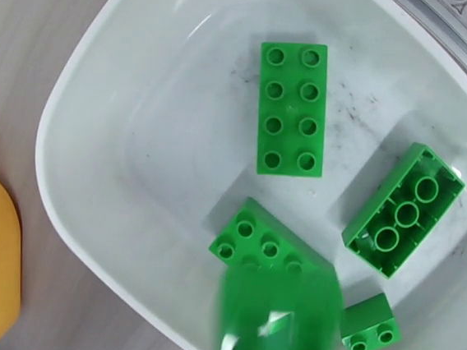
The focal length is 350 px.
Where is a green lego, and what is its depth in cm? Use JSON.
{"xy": [293, 68], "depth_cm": 14.5}
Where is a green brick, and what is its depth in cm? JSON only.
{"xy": [369, 327], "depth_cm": 17.3}
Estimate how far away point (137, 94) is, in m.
0.177
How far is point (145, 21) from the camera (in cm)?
13.3
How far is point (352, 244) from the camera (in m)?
0.171
